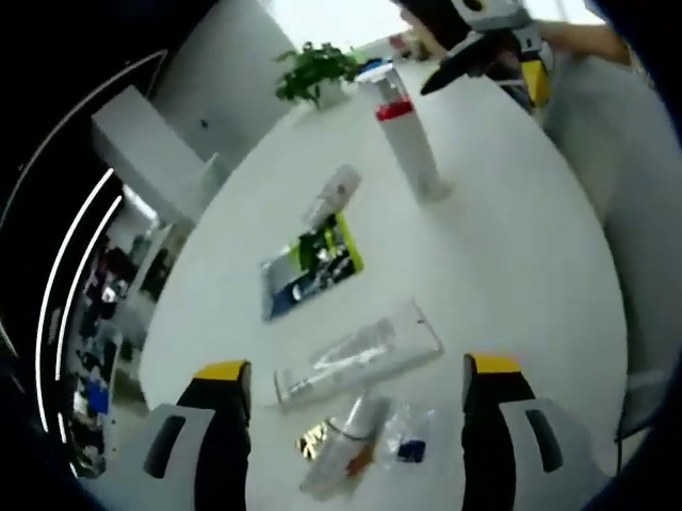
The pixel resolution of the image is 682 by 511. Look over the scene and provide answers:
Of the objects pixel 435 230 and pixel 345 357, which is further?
pixel 435 230

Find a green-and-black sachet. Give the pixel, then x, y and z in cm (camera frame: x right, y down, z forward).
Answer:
[309,268], at (-4.9, 1.8, 30.2)

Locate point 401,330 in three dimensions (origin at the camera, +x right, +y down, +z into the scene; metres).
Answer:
(0.049, 0.068, 0.193)

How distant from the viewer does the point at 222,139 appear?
259.0 cm

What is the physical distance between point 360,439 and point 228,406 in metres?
0.134

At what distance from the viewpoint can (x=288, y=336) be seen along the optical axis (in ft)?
0.851

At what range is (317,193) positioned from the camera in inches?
16.37

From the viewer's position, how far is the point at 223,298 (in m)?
0.388

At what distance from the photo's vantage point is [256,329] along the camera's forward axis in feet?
0.967

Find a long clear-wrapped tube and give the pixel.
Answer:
(362, 353)

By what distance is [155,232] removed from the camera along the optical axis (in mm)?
2808

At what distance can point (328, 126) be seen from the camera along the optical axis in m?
0.654

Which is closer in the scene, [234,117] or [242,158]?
[234,117]

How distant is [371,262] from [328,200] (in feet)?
0.417

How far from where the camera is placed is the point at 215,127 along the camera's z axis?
240.5cm

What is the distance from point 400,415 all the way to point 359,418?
0.112ft

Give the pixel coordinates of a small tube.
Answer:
(343, 452)

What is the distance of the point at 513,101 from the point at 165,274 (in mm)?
3489

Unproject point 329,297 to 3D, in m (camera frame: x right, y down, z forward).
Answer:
(-0.020, 0.049, 0.262)

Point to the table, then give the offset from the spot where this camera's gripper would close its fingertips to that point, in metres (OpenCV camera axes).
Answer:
(512, 266), offset (0.156, -0.040, 0.047)

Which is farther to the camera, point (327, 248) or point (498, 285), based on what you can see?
point (327, 248)
